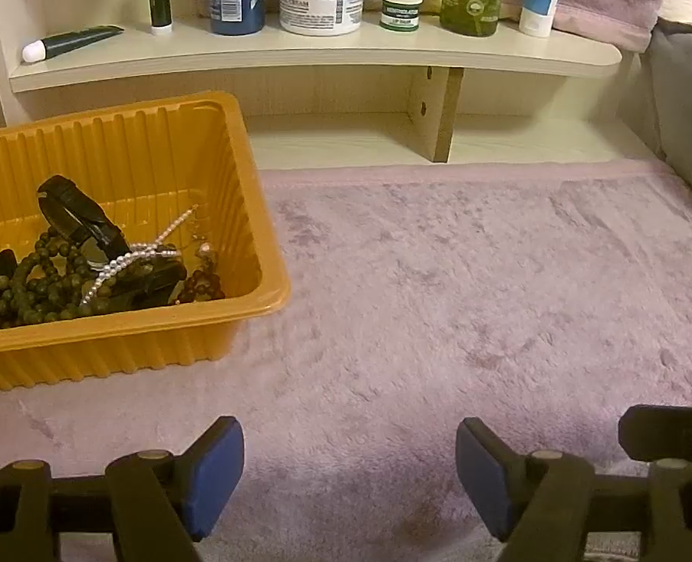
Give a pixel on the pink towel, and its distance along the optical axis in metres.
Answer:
(518,302), 0.344 metres

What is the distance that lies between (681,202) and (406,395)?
337 millimetres

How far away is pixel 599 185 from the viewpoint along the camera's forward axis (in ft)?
1.478

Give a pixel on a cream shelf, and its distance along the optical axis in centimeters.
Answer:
[317,50], 38.1 centimeters

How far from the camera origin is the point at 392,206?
40.6 cm

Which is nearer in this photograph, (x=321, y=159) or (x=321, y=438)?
(x=321, y=438)

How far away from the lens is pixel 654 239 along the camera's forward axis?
1.319ft

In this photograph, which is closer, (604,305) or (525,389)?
(525,389)

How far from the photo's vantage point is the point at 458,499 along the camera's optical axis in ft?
0.819

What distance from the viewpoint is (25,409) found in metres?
0.264

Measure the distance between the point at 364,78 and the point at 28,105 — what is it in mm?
291

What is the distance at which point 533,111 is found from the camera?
1.779ft

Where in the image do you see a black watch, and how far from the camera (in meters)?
(80, 218), 0.310 meters

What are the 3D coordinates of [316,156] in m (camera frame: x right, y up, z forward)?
(-0.024, 0.102, 0.458)

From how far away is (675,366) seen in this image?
0.312 m

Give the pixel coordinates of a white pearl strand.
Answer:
(119, 264)

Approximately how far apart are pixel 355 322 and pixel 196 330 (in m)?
0.095

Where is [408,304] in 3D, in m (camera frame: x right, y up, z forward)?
(0.037, -0.014, 0.337)

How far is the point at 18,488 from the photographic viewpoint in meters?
0.078

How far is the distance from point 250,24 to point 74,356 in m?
0.268

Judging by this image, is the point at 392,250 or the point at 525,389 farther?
the point at 392,250
